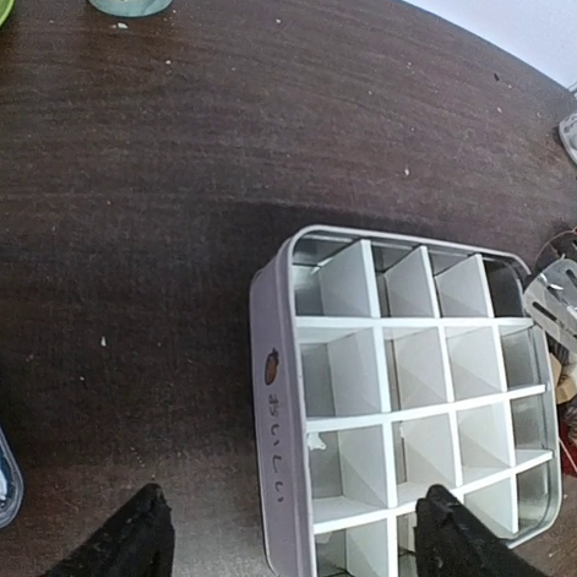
Q: If we only count the gripper's forward direction, how far is the tray at pixel x=403, y=375 from the fingertips?
(A) 13 cm
(B) 8 cm
A: (A)
